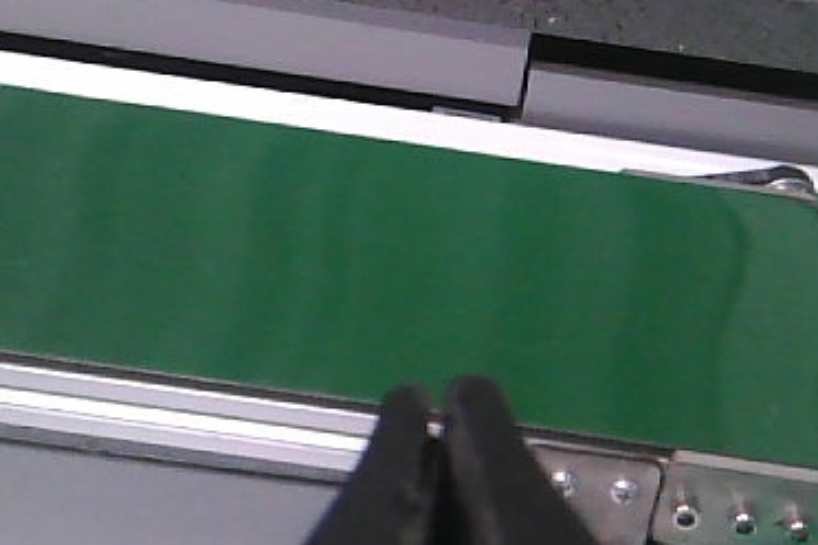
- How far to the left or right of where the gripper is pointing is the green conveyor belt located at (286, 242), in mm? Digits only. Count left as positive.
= 50
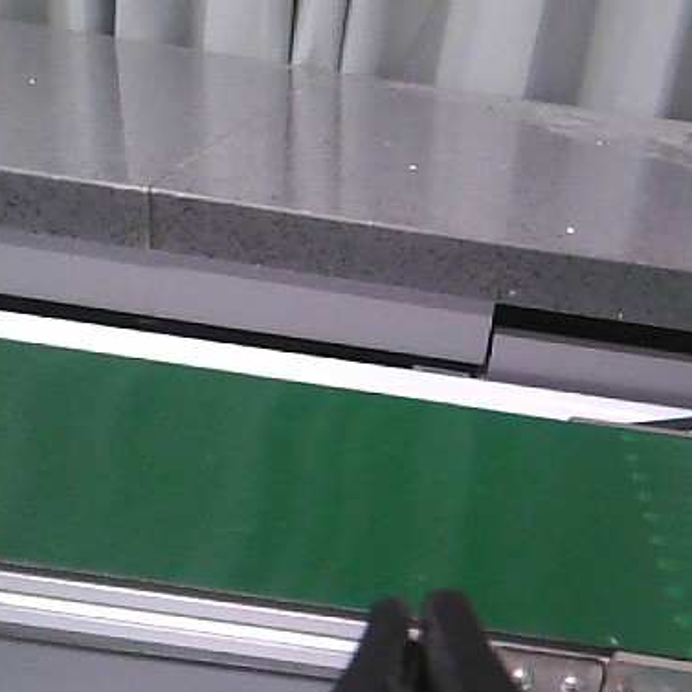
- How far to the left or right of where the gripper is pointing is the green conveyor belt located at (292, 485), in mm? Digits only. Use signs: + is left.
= 49
